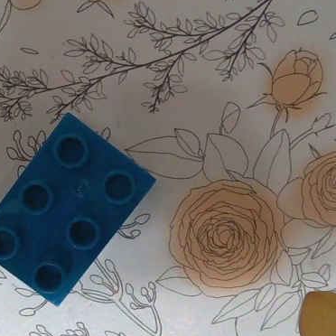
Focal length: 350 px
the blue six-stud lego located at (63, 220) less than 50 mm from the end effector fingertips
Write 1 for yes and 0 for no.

1

